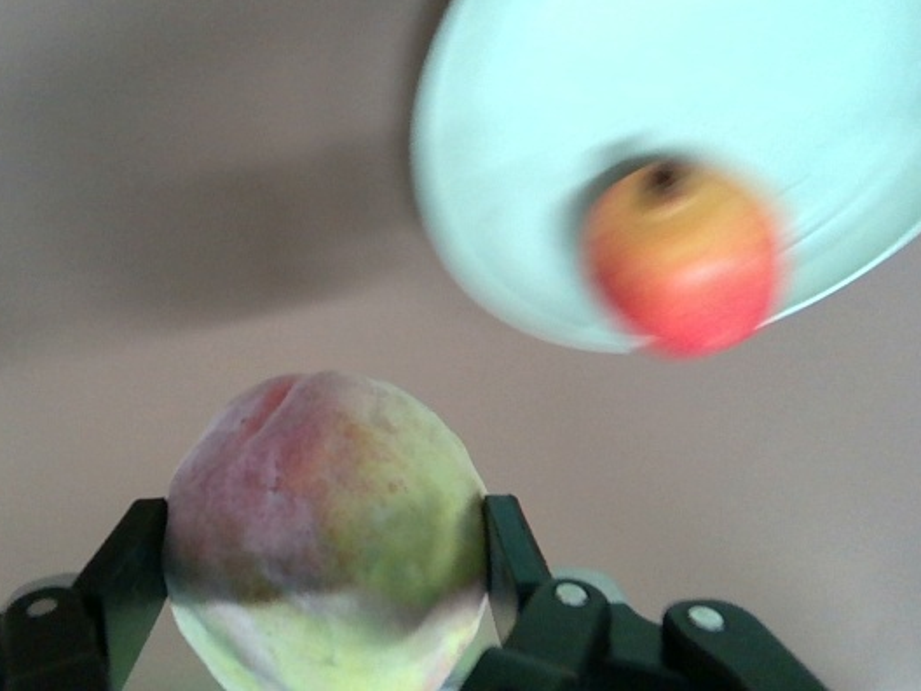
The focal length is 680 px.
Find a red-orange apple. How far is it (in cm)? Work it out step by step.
Pixel: (682, 245)
Edge pixels: (634, 172), (744, 338)
Apparent size = √((744 - 634)² + (338 - 172)²) = 199 px
True size ≈ 7.9 cm
Distance = focal length × true size / apparent size = 680 × 7.9 / 199 = 27.0 cm
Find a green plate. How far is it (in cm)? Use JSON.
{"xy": [717, 9], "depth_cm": 25.2}
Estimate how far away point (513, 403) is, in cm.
38.5
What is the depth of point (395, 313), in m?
0.341
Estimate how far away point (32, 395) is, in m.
0.369
